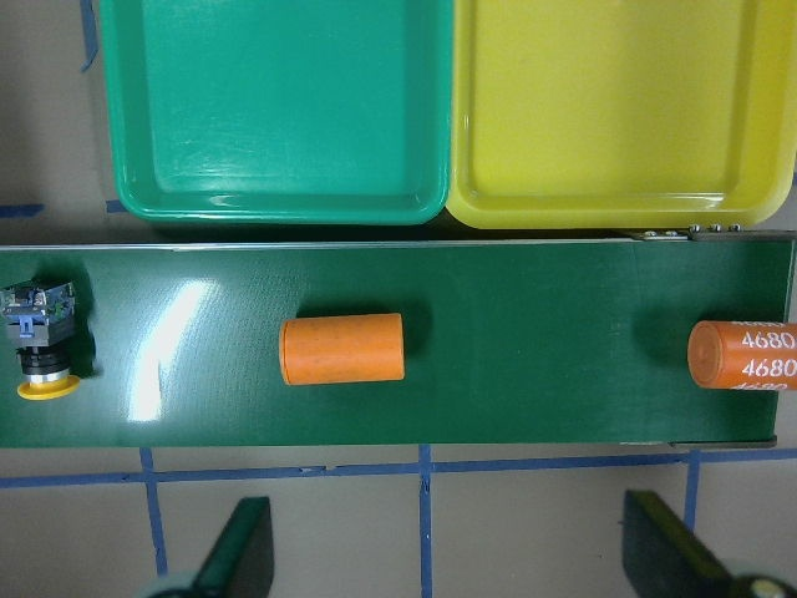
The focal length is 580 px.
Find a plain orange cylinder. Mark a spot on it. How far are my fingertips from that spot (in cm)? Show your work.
Where the fingertips would meet: at (443, 507), depth ≈ 16.0 cm
Plain orange cylinder: at (333, 349), depth ≈ 38.6 cm
Ahead = object depth − fingertip depth = 38.6 − 16.0 = 22.6 cm
Right of the fingertips ≈ -5.7 cm
Down from the fingertips ≈ -2.4 cm
Distance = √(ahead² + right² + down²) = √(22.6² + (-5.7)² + (-2.4)²) = 23.4 cm
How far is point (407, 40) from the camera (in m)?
0.433
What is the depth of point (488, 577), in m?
0.535
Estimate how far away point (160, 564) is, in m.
0.533
